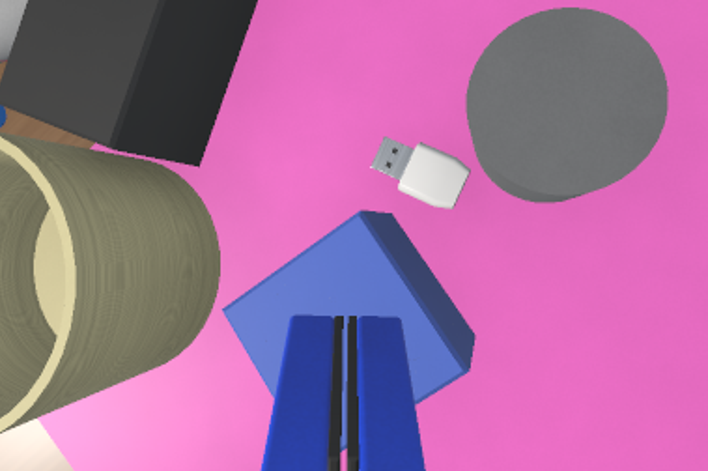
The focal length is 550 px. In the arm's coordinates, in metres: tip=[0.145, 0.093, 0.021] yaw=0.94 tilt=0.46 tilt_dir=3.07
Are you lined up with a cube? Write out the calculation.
Cube: at (357, 286)
Going straight down, the gripper lands at: (372, 324)
Error right in the picture ≈ -0.005 m
Error up in the picture ≈ 0.010 m
Picture right, in the arm's axes = (cos(yaw), sin(yaw)) = (cos(0.94), sin(0.94)) = (0.590, 0.808)
Picture up, in the arm's axes = (-sin(yaw), cos(yaw)) = (-0.808, 0.590)
Move = error right * picture right + error up * picture up = -0.005 * (0.590, 0.808) + 0.010 * (-0.808, 0.590) = (-0.011, 0.002) m
Target = tip + move = (0.145, 0.093) + (-0.011, 0.002) = (0.134, 0.095) m
Length of the move = sqrt((-0.011)^2 + 0.002^2) = 0.011 m
Lined up (within 0.02 m)? 0.011 < 0.02, so yes
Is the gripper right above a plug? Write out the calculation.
Plug: at (423, 172)
Going straight down, the gripper lands at: (372, 324)
Error right in the picture ≈ 0.007 m
Error up in the picture ≈ 0.045 m
Picture right, in the arm's axes = (cos(yaw), sin(yaw)) = (cos(0.94), sin(0.94)) = (0.590, 0.808)
Picture up, in the arm's axes = (-sin(yaw), cos(yaw)) = (-0.808, 0.590)
Move = error right * picture right + error up * picture up = 0.007 * (0.590, 0.808) + 0.045 * (-0.808, 0.590) = (-0.032, 0.032) m
Target = tip + move = (0.145, 0.093) + (-0.032, 0.032) = (0.113, 0.125) m
Length of the move = sqrt((-0.032)^2 + 0.032^2) = 0.045 m
Lined up (within 0.02 m)? 0.045 >= 0.02, so no
